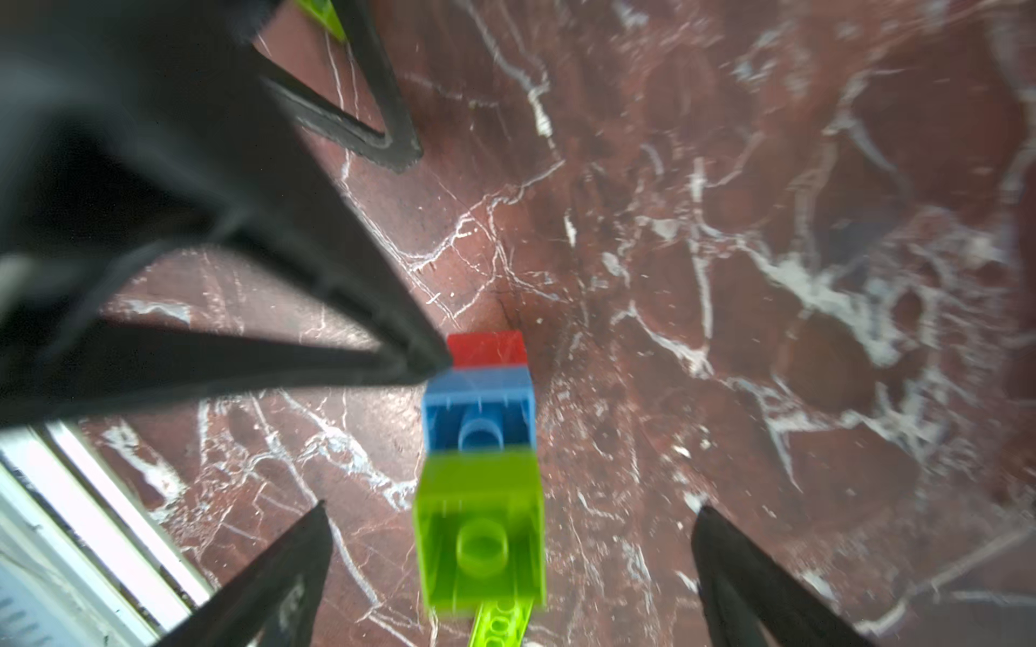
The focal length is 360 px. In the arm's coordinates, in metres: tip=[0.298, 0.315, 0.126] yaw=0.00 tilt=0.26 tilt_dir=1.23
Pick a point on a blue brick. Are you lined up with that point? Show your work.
Blue brick: pixel (480, 403)
Where the gripper would land: (512, 525)
Error right in the image ≈ -0.007 m
Error up in the image ≈ 0.024 m
Image right, in the arm's axes = (cos(yaw), sin(yaw)) = (cos(0.00), sin(0.00)) = (1.000, 0.000)
Image up, in the arm's axes = (-sin(yaw), cos(yaw)) = (0.000, 1.000)
Move = error right × image right + error up × image up = -0.007 × (1.000, 0.000) + 0.024 × (0.000, 1.000) = (-0.007, 0.024) m
Goal = tip + move = (0.298, 0.315) + (-0.007, 0.024) = (0.291, 0.339) m
Distance to move = √((-0.007)² + 0.024²) = 0.025 m
Lined up (within 0.02 m)? 0.025 ≥ 0.02, so no
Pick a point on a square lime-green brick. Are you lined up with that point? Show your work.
Square lime-green brick: pixel (480, 490)
Where the gripper would land: (512, 525)
Error right in the image ≈ -0.008 m
Error up in the image ≈ 0.010 m
Image right, in the arm's axes = (cos(yaw), sin(yaw)) = (cos(0.00), sin(0.00)) = (1.000, 0.000)
Image up, in the arm's axes = (-sin(yaw), cos(yaw)) = (0.000, 1.000)
Move = error right × image right + error up × image up = -0.008 × (1.000, 0.000) + 0.010 × (0.000, 1.000) = (-0.008, 0.010) m
Goal = tip + move = (0.298, 0.315) + (-0.008, 0.010) = (0.290, 0.325) m
Distance to move = √((-0.008)² + 0.010²) = 0.013 m
Lined up (within 0.02 m)? 0.013 < 0.02, so yes
